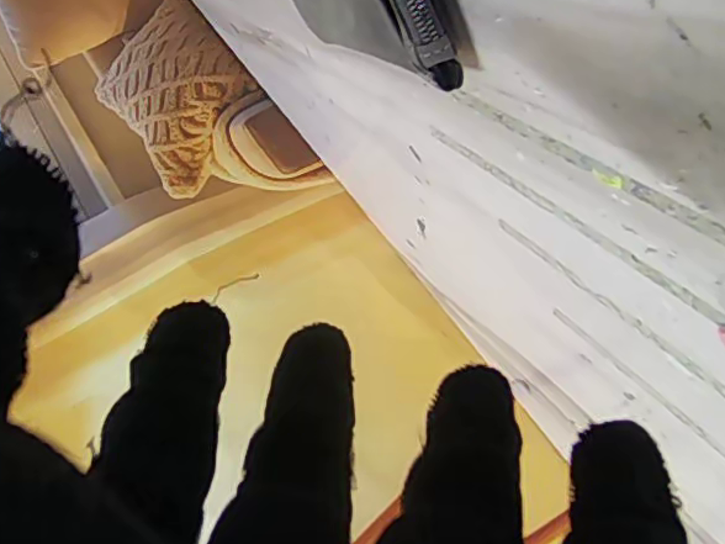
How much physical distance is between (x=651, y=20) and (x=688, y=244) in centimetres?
8.4

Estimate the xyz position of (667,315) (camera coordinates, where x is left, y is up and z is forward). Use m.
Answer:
(-0.114, -0.016, 0.288)

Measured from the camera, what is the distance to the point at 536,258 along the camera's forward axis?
1.182 ft

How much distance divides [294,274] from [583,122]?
1.273 ft

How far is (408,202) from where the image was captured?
0.478m

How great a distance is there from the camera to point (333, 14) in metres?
0.361

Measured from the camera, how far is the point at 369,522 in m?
0.523

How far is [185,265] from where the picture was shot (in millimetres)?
601

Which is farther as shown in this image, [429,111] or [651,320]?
[429,111]

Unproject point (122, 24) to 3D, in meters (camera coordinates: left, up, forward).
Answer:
(0.280, 0.291, 0.736)

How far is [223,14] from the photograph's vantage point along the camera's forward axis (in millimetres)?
599

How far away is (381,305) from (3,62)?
0.512m

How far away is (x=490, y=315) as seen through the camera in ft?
1.596

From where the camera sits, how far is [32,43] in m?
0.711

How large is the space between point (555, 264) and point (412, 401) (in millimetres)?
252

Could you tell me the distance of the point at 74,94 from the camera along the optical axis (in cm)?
68.1

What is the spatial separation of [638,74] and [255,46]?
0.425 m

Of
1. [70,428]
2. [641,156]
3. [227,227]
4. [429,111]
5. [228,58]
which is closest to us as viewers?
[641,156]

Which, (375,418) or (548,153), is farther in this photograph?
(375,418)

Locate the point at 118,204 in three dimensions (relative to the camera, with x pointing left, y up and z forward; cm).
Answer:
(23.7, 6.6, 62.3)

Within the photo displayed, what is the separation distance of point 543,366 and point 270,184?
0.315 metres

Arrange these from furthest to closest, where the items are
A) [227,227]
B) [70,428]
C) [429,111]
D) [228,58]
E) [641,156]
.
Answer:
[228,58], [227,227], [70,428], [429,111], [641,156]

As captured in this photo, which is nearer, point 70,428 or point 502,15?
point 502,15
